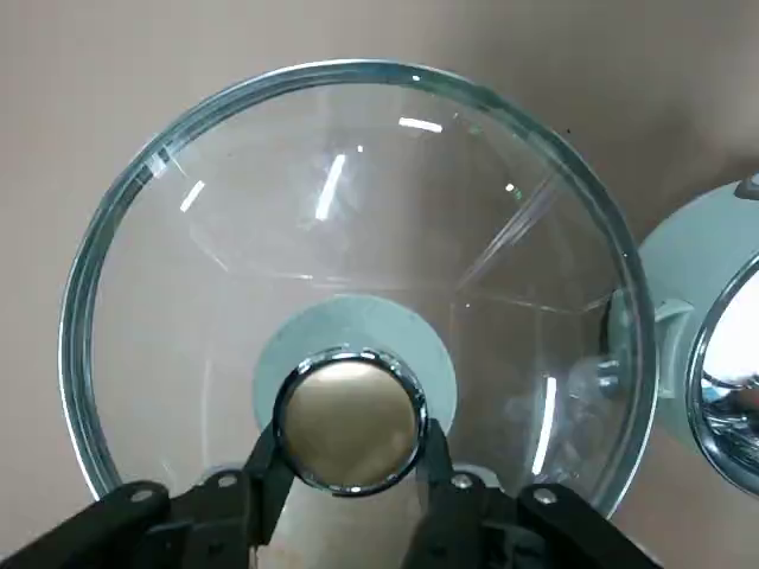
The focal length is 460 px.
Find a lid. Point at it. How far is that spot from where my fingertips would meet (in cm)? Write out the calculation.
Where the fingertips would meet: pixel (357, 440), depth ≈ 15.6 cm
Lid: pixel (457, 295), depth ≈ 40.0 cm
Forward = object depth − fingertip depth = 40.0 − 15.6 = 24.4 cm
Right of the fingertips ≈ 7.4 cm
Down from the fingertips ≈ -4.7 cm
Distance = √(forward² + right² + down²) = √(24.4² + 7.4² + (-4.7)²) = 25.9 cm
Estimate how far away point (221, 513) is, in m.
0.094
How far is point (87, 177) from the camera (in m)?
0.411
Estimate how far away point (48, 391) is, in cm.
46.5
